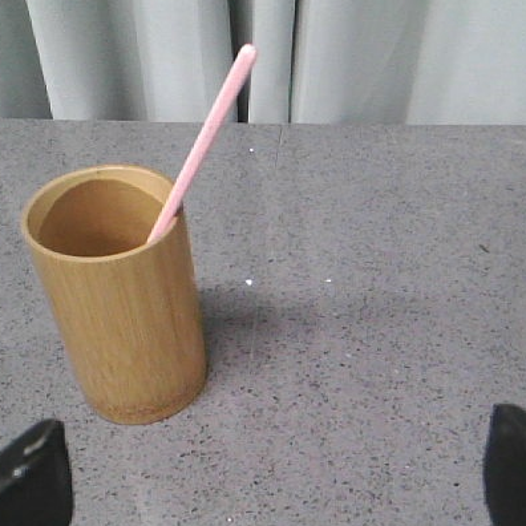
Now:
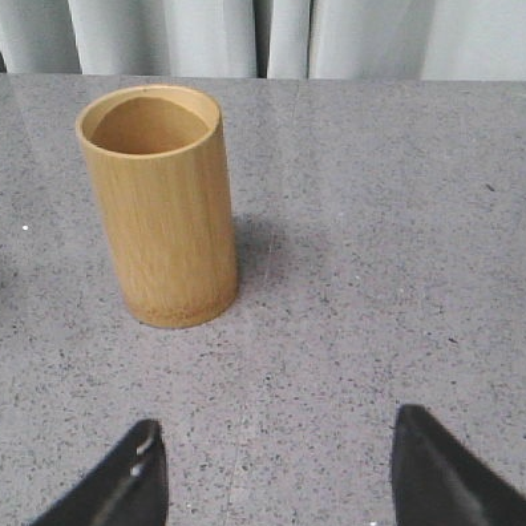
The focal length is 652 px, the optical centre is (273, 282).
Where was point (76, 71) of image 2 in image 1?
[46, 114]
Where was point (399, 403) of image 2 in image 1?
[399, 511]
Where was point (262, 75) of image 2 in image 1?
[242, 118]
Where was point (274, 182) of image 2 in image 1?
[257, 243]
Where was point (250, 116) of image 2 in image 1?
[231, 166]
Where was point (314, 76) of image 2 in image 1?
[297, 120]
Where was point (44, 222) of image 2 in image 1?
[11, 294]
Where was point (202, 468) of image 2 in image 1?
out of view
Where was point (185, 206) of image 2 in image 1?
[162, 304]
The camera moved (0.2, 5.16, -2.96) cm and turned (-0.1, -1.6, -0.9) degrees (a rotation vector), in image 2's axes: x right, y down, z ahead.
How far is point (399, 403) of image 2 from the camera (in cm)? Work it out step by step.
In image 1: (399, 511)
Lens distortion: small
Corrected for the turn = (399, 511) rotated by (0.1, 1.6, 0.9) degrees = (414, 513)
Shift in y = 513 - 403 = 110 px
Pixels from centre = 513 - 282 = 231 px
Depth = (focal length · move down - pixels from centre · move ahead) / shift = (652 · 5.16 - 231 · (-2.96)) / 110 = (3364.32 - (-683.76)) / 110 = 4048.08 / 110 = 36.8 cm
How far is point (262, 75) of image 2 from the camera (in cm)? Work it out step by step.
In image 1: (242, 118)
Lens distortion: small
Corrected for the turn = (242, 118) rotated by (0.1, 1.6, 0.9) degrees = (263, 117)
Shift in y = 117 - 75 = 42 px
Pixels from centre = 117 - 282 = -165 px
Depth = (focal length · move down - pixels from centre · move ahead) / shift = (652 · 5.16 - (-165) · (-2.96)) / 42 = (3364.32 - 488.4) / 42 = 2875.92 / 42 = 68.5 cm
